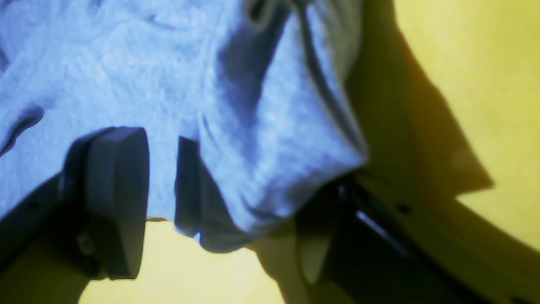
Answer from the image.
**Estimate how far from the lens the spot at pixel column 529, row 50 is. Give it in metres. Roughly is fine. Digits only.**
0.10

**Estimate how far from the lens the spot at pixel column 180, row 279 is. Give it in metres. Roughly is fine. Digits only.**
0.16

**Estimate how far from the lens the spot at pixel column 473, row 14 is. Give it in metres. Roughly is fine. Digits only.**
0.11

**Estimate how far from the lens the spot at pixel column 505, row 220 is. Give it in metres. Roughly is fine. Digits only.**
0.09

